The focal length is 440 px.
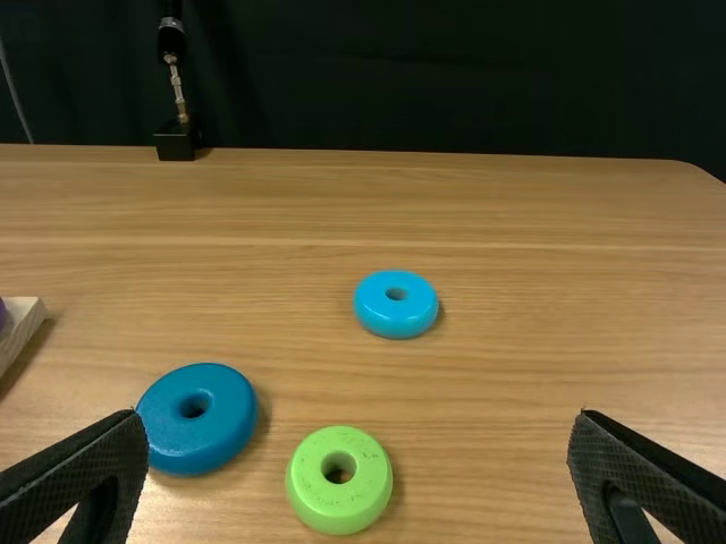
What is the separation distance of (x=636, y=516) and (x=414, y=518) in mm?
160

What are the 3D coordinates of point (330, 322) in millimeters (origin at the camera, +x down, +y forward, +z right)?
(36, 330, -19)

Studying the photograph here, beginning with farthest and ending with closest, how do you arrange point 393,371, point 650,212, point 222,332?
point 650,212, point 222,332, point 393,371

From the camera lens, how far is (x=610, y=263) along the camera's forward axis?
40.0cm

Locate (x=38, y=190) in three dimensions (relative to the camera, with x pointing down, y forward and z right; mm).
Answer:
(-94, 490, -358)

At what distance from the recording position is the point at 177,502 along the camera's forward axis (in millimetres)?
221

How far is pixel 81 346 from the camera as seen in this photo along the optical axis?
1.000 feet

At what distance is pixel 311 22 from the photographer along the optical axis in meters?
0.60

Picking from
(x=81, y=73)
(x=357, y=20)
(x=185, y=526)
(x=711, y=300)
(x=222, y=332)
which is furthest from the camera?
(x=81, y=73)

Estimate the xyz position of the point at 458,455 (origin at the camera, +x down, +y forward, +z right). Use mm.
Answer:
(102, 245, 58)

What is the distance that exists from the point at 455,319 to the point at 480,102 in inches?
17.32

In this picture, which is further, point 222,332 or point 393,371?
point 222,332

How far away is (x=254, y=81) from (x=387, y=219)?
35.3 centimetres

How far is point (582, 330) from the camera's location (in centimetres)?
32.8

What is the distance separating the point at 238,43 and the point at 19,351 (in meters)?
0.51

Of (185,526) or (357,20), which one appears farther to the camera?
(357,20)

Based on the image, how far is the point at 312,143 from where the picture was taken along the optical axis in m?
0.69

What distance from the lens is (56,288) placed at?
0.35m

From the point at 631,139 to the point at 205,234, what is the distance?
0.64m

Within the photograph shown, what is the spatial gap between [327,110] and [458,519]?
0.59 m

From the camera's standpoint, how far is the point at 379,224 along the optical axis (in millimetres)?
445

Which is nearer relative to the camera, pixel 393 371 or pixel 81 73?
pixel 393 371

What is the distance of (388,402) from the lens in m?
0.27
